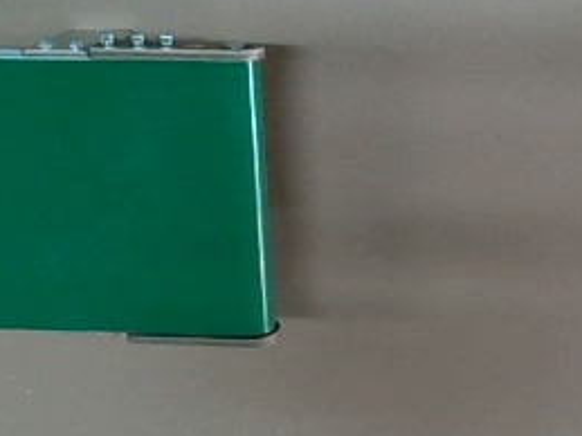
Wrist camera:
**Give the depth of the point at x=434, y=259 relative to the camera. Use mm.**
523

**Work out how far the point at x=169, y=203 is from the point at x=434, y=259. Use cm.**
16.3

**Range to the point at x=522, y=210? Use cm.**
50.2

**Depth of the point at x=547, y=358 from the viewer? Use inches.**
21.0

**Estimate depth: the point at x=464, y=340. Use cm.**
53.9

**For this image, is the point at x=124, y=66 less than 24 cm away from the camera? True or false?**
False.

